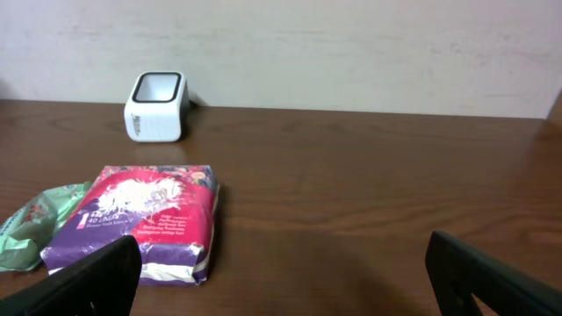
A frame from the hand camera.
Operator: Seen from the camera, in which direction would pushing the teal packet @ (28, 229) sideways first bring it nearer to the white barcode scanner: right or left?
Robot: right
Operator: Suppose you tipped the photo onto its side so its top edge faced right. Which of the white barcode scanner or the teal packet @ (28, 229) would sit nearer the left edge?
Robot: the teal packet
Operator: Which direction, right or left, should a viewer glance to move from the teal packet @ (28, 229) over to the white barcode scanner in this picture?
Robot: right
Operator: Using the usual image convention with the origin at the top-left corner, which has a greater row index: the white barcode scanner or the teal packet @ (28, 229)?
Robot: the teal packet
